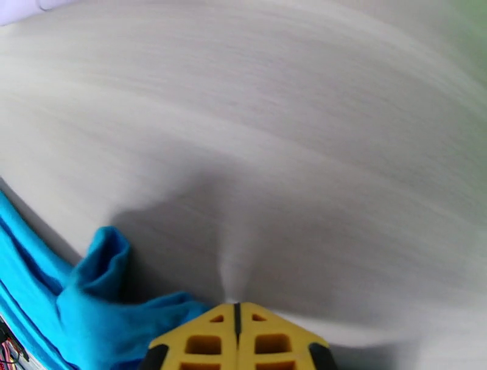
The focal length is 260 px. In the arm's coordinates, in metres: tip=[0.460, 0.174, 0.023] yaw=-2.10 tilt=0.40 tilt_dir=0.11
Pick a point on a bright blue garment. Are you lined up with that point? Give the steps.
Bright blue garment: pixel (90, 339)
Going straight down, the gripper lands at: (250, 307)
Offset right in the image ≈ -0.060 m
Offset up in the image ≈ -0.013 m
Image right, in the arm's axes = (cos(yaw), sin(yaw)) = (cos(-2.10), sin(-2.10)) = (-0.505, -0.863)
Image up, in the arm's axes = (-sin(yaw), cos(yaw)) = (0.863, -0.505)
Move = offset right · image right + offset up · image up = -0.060 · (-0.505, -0.863) + (-0.013) · (0.863, -0.505) = (0.019, 0.058) m
Goal = tip + move = (0.460, 0.174) + (0.019, 0.058) = (0.479, 0.232) m
Distance to move = √(0.019² + 0.058²) = 0.061 m
Lined up (within 0.02 m)? 0.061 ≥ 0.02, so no
